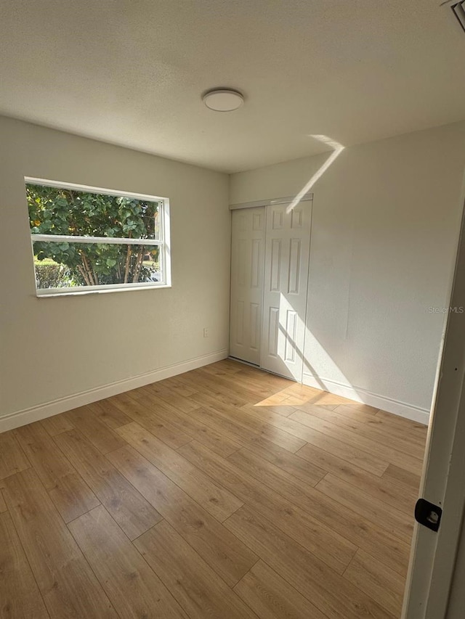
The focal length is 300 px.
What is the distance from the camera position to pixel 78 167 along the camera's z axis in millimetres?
2693

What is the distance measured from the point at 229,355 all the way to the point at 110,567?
10.1ft

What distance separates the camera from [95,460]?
2.19 meters

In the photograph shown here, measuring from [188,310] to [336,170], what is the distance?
87.8 inches

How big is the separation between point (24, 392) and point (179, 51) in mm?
2739

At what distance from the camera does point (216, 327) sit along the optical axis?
4164mm

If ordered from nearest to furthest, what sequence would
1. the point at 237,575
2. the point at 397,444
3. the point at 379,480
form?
the point at 237,575, the point at 379,480, the point at 397,444

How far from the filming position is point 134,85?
183 centimetres

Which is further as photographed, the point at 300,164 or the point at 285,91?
the point at 300,164

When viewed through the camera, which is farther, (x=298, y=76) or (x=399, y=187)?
(x=399, y=187)

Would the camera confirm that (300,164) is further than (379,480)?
Yes

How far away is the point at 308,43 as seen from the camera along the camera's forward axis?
4.78 ft

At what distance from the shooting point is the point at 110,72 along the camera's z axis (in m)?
1.69

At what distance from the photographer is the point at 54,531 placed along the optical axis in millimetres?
1627

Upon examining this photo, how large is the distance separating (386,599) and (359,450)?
3.53 ft

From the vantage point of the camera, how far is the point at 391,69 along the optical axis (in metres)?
1.65

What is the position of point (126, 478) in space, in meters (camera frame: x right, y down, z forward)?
(-0.70, 1.13, 2.02)

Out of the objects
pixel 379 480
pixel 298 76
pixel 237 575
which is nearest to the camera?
pixel 237 575

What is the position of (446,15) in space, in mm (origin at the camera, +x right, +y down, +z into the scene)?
(902, -1240, 1277)

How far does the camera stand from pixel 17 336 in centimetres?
251

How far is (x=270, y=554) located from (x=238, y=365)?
267cm

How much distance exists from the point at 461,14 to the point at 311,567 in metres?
2.54

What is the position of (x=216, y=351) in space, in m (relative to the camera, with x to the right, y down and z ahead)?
(-0.22, 0.59, 4.24)
